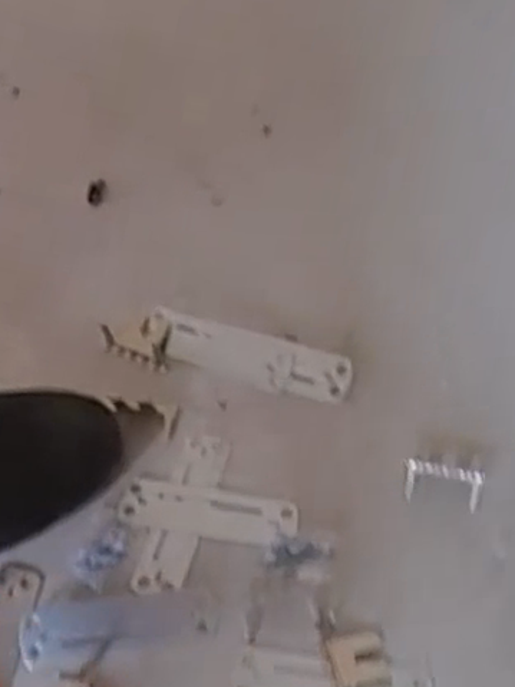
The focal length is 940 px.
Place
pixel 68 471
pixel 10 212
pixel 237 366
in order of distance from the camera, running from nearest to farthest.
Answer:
pixel 68 471, pixel 237 366, pixel 10 212

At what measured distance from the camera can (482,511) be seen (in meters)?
0.480

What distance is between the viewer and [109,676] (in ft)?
1.504

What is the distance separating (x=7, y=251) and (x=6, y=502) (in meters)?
0.202

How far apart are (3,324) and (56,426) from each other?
0.121m

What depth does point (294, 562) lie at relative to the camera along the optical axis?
0.475m

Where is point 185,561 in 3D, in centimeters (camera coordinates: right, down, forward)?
(-3.7, 11.3, 48.3)

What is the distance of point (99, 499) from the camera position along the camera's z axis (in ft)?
1.644

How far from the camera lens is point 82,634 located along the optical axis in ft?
1.546

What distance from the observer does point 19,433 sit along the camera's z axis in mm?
509

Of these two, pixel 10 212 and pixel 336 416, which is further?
pixel 10 212

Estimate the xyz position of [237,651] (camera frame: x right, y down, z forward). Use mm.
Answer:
(-10, 151, 454)

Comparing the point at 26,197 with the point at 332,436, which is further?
the point at 26,197

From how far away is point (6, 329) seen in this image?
60.2cm

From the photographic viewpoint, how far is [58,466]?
49.7 centimetres

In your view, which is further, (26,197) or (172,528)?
(26,197)

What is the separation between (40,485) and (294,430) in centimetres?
13.9

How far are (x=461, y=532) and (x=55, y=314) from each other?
0.936 ft

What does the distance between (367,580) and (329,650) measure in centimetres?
4.1

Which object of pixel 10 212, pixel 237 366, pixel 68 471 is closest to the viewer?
pixel 68 471

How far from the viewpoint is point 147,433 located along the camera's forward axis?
53.1cm

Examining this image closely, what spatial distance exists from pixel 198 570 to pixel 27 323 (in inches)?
8.23

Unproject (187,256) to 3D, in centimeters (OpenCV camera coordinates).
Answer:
(-4.3, -5.4, 59.7)
